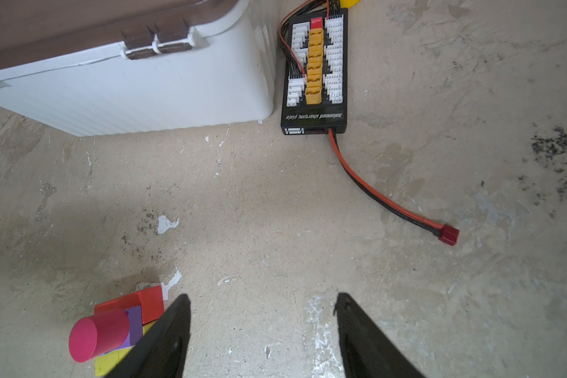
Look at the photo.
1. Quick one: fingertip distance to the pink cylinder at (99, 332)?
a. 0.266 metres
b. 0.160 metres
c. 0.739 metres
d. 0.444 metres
b. 0.160 metres
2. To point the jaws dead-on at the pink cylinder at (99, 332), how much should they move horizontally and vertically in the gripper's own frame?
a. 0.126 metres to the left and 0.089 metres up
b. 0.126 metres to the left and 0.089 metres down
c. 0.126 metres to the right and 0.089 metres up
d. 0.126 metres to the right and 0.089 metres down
b. 0.126 metres to the left and 0.089 metres down
